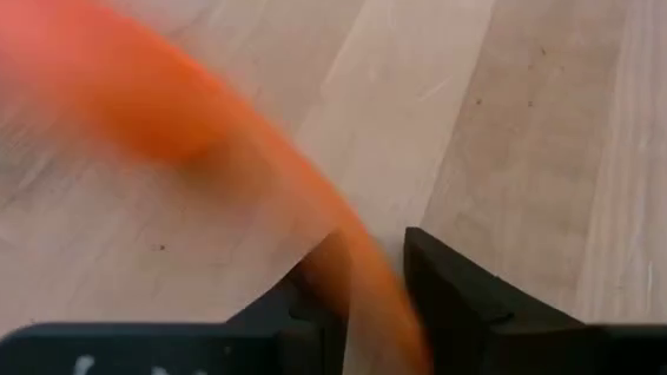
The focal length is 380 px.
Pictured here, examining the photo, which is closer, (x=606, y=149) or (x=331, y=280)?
(x=331, y=280)

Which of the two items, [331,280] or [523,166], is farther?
[523,166]

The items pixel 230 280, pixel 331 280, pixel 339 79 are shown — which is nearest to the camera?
pixel 331 280

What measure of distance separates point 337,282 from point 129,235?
6.2cm

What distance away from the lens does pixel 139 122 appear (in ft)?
0.386

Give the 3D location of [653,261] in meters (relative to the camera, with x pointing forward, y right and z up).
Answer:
(0.103, 0.089, -0.020)

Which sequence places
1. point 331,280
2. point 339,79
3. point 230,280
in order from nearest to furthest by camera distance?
point 331,280, point 230,280, point 339,79

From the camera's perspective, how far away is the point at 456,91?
0.121 meters

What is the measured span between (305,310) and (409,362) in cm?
4.8

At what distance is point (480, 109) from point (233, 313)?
9.4cm

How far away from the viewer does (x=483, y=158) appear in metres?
0.113

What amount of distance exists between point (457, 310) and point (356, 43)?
0.093 meters

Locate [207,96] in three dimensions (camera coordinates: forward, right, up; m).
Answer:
(0.120, -0.039, 0.029)

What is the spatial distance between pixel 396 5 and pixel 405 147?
55mm

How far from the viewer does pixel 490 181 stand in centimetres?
11.0

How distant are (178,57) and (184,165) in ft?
0.130

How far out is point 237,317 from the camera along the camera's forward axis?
6.1cm

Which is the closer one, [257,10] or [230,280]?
[230,280]

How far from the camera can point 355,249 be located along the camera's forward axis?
0.342 feet

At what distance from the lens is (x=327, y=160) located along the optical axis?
11.2 cm

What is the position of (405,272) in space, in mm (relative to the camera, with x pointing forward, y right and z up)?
(102, 20, -23)

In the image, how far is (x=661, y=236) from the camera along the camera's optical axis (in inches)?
4.13

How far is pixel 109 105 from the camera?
0.394ft
